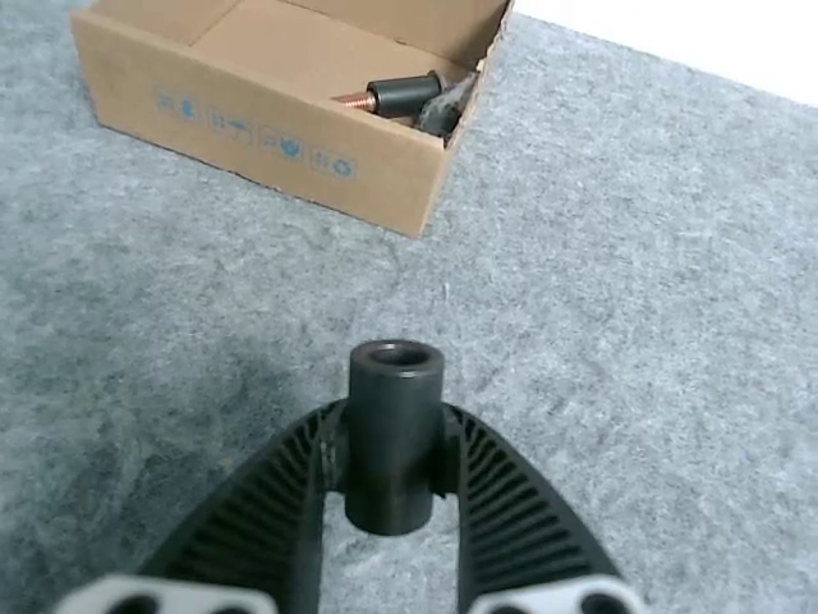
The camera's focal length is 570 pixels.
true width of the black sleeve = 2 centimetres.
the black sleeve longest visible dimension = 4 centimetres.
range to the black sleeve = 11 centimetres.
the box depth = 22 centimetres.
